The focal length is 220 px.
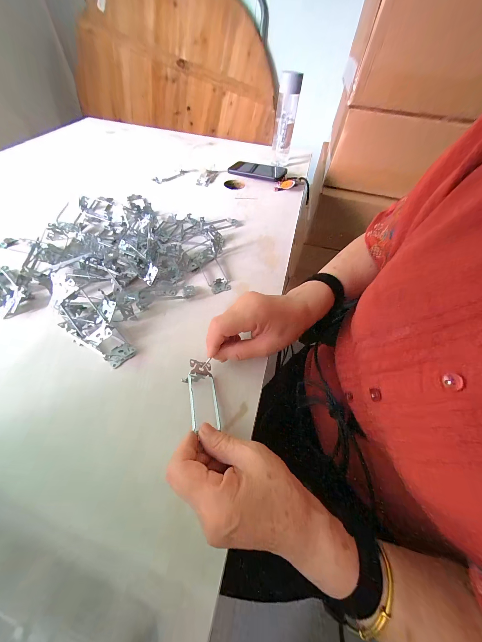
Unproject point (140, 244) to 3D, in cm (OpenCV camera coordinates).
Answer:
(-19.2, -14.7, 42.0)

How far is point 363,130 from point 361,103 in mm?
97

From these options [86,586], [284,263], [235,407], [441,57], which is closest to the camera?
[86,586]

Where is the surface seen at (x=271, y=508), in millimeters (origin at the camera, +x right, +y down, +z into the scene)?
(24, 149, 174)

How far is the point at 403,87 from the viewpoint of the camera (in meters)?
0.628

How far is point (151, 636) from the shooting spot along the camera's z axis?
164 mm

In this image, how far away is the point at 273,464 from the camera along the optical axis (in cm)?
19.8

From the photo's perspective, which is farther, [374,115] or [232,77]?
[232,77]

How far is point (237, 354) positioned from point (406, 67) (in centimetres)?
89.5

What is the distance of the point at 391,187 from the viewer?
2.941ft

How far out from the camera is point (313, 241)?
0.940m

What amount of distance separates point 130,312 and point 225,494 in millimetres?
261

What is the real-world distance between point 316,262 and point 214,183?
1.917 feet

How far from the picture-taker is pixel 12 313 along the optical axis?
329 millimetres

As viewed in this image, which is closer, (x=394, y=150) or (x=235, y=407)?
(x=235, y=407)

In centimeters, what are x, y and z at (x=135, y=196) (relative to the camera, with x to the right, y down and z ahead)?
(-25.5, -29.9, 52.8)

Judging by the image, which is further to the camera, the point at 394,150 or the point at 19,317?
the point at 394,150

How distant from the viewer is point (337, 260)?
0.325 m

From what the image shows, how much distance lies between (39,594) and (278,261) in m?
0.495

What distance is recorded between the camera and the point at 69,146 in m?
0.727

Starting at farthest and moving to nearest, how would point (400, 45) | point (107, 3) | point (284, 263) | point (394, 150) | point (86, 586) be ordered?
point (107, 3) > point (394, 150) > point (400, 45) > point (284, 263) > point (86, 586)

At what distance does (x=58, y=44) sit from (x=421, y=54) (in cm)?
182.8

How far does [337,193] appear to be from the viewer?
0.785 m
